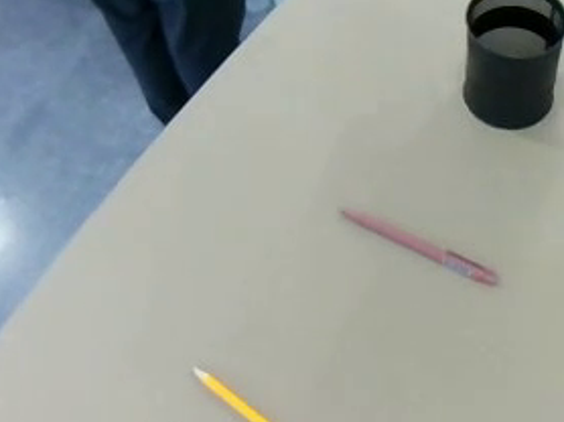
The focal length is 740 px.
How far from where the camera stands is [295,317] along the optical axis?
57.9 cm

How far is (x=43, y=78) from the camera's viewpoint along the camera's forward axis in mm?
2068

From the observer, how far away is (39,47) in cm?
213.1

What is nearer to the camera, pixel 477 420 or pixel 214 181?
pixel 477 420

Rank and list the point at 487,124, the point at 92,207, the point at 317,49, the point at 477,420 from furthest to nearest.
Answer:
the point at 92,207
the point at 317,49
the point at 487,124
the point at 477,420

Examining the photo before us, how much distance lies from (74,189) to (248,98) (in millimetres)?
1281

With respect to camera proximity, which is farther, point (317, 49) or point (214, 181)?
point (317, 49)

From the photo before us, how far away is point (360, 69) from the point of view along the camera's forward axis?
2.226ft

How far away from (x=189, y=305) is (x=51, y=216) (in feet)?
4.405

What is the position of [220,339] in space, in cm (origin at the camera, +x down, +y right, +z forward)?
(10.2, -5.1, 58.3)

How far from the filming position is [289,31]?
718 millimetres

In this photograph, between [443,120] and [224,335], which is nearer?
[224,335]

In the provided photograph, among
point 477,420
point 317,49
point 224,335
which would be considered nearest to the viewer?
point 477,420

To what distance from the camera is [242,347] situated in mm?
575

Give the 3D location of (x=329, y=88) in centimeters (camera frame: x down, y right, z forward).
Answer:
(-11.4, 4.3, 67.5)

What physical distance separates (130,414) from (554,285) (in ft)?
1.156

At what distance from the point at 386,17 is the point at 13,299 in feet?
4.474

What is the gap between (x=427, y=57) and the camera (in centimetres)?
67.3

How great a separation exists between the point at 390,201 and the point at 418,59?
0.153 m

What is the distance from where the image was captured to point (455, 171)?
0.611 metres

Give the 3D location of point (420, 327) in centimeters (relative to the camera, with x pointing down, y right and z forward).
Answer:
(9.0, 10.6, 55.4)

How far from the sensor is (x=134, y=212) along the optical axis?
655 mm

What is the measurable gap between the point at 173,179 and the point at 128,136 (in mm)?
1294
